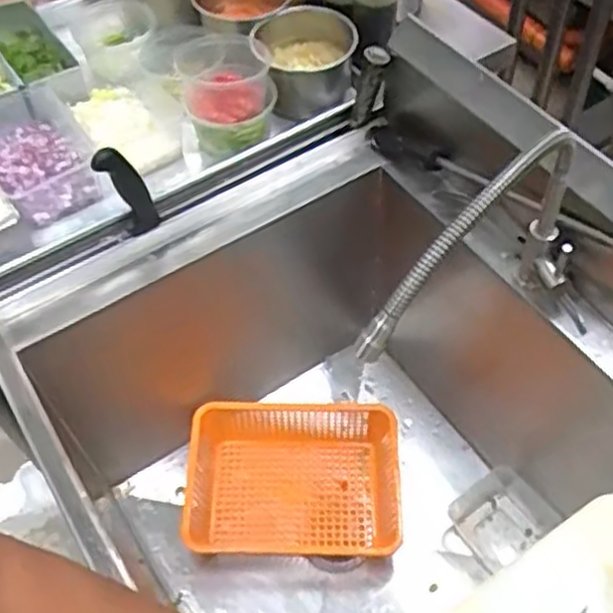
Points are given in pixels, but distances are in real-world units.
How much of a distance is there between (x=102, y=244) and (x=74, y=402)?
0.740 feet

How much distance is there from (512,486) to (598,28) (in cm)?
88.9

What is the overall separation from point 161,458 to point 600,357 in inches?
27.04

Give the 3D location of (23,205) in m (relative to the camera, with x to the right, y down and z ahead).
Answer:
(-0.331, -0.118, 0.858)

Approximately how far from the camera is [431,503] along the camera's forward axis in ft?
3.517

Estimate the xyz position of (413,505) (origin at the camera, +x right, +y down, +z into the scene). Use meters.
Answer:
(0.158, 0.294, 1.075)

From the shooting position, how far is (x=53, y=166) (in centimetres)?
86.6

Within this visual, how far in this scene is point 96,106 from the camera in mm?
967

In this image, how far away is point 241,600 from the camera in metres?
1.027

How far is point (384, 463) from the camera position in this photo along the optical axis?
109.2 cm

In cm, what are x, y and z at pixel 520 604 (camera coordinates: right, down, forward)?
(16.7, 23.3, 56.8)

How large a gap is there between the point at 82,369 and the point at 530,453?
0.664m

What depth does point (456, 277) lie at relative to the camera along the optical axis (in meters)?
1.192

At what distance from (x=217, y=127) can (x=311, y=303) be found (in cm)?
31.9

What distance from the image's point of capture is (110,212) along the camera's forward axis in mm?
856

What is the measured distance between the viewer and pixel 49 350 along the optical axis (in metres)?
0.826

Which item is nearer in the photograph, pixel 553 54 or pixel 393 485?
pixel 393 485

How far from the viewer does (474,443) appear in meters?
1.146

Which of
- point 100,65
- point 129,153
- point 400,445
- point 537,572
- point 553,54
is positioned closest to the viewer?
point 537,572

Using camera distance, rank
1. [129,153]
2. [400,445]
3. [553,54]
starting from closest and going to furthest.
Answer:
[129,153]
[400,445]
[553,54]

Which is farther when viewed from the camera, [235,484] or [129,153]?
[235,484]

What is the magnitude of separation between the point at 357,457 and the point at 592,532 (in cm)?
54.3

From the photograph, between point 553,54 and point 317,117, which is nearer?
point 317,117
